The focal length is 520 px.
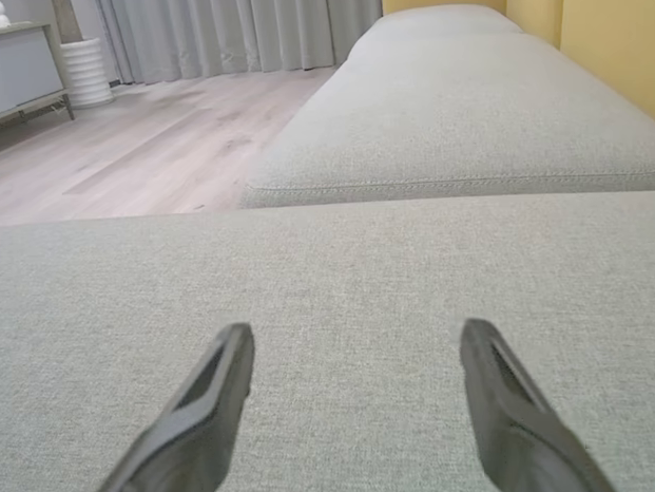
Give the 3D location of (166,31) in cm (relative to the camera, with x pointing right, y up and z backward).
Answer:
(-113.8, 151.2, -387.6)

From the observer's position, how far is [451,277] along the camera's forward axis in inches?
11.75

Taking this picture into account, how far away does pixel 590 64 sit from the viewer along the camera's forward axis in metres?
1.138

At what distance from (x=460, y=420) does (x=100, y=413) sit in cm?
16.1

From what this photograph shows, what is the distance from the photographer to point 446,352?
242 millimetres

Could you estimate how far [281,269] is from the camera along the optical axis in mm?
332

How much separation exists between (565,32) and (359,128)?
986 mm

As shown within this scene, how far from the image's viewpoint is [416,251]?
1.101 ft

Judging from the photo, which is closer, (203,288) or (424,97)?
(203,288)

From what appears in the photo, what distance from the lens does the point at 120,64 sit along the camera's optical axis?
4.023m

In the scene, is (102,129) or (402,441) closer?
(402,441)

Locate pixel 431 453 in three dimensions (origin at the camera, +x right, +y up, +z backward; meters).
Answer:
(0.040, -0.080, -0.193)

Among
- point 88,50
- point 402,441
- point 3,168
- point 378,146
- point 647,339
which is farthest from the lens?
point 88,50

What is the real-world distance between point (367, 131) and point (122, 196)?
1276 millimetres

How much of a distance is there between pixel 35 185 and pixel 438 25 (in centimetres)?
154.5

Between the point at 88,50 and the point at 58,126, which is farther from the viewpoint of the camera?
the point at 88,50

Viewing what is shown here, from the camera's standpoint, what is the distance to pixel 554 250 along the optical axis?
0.318 metres

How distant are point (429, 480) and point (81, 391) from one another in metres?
0.172

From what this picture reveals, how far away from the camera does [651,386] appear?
20.8 cm

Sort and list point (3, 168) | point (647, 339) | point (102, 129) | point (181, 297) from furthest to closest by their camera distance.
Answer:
point (102, 129)
point (3, 168)
point (181, 297)
point (647, 339)

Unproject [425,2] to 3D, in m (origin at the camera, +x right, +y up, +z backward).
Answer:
(0.491, 1.206, -2.684)

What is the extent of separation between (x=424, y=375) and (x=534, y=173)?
41.4 cm

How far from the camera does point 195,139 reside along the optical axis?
7.598 feet
